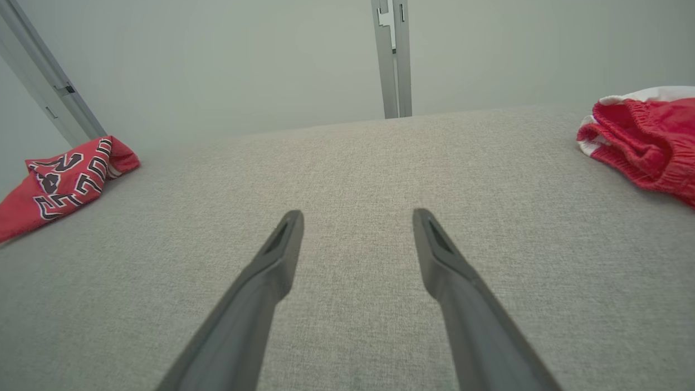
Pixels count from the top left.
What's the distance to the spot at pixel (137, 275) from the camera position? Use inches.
10.0 inches
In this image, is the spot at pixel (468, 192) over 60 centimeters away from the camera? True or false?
false
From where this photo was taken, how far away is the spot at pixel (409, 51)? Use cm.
66.7 centimeters
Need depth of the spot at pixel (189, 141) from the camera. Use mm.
918 millimeters
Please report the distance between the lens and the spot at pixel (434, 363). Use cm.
15.7 centimeters
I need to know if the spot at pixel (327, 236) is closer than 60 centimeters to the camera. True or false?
true
